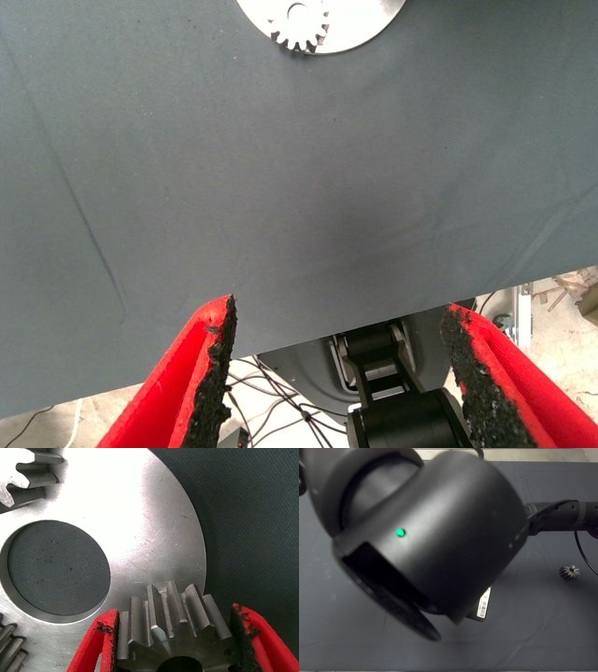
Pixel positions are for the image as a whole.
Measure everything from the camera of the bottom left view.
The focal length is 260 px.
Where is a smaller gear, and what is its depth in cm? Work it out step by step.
Position in the image: (177, 659)
Edges: (118, 647), (237, 647)
Apparent span = 237 - 118 = 119 px
Real span ≈ 3.8 cm
Distance from the camera = focal length * real span / apparent span = 260 * 3.8 / 119 = 8.3 cm
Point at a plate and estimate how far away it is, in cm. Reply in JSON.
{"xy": [150, 511], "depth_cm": 11.0}
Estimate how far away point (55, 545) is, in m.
0.12
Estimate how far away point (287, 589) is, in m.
0.13
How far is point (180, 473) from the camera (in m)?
0.11
